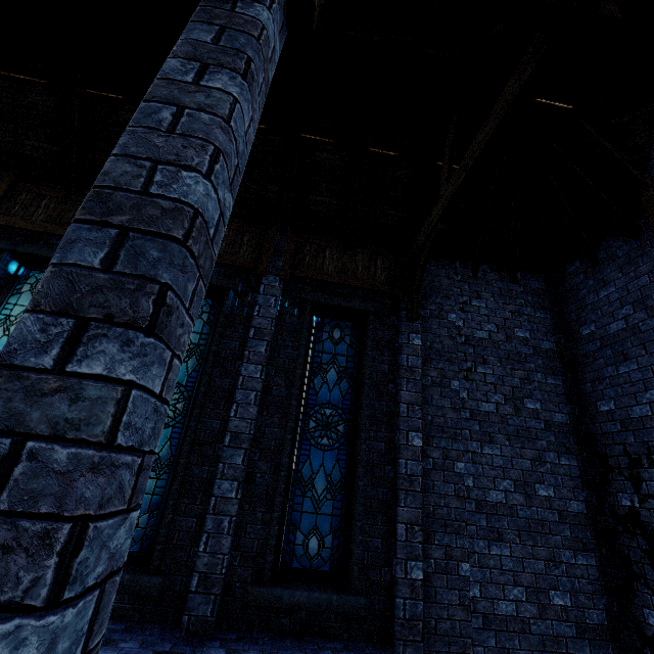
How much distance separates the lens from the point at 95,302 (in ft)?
3.95

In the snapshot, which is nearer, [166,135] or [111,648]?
[166,135]

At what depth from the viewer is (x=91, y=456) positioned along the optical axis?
1.02m

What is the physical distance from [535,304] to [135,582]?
9075 mm

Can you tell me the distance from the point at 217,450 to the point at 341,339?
3.19 m

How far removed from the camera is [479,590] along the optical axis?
5.13 m

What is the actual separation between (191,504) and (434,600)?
4051mm

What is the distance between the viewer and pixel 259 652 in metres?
4.22

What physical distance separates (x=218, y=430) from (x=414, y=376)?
3752 mm

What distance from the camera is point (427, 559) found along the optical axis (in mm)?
5199

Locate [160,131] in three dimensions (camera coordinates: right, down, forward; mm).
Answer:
(-809, -954, 1594)

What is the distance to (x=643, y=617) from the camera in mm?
4922

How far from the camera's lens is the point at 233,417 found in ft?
18.3

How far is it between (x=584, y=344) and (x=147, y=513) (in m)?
8.71

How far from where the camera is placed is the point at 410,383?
247 inches

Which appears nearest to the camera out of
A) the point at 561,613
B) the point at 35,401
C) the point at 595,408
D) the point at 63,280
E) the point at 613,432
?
the point at 35,401

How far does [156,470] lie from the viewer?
5562 mm

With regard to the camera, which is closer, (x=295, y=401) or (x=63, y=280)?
(x=63, y=280)

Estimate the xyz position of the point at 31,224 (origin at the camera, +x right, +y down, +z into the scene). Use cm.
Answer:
(-590, -205, 652)

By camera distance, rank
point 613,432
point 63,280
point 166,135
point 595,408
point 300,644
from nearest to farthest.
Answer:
point 63,280 → point 166,135 → point 300,644 → point 613,432 → point 595,408

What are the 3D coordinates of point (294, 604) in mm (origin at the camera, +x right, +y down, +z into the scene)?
(-470, 4047, 4770)

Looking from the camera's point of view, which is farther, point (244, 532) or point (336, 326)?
point (336, 326)

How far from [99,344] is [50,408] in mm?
237
